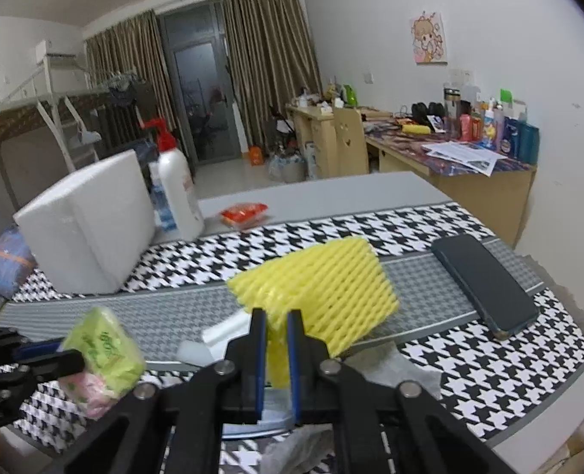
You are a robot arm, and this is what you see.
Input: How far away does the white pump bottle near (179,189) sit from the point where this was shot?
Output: Roughly 0.355 m.
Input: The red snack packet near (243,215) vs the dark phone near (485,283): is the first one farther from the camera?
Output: Yes.
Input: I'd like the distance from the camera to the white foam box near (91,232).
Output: Roughly 0.262 m.
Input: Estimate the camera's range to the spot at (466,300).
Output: Roughly 0.231 m.
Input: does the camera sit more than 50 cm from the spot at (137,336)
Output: No.
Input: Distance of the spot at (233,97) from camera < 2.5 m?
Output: No.
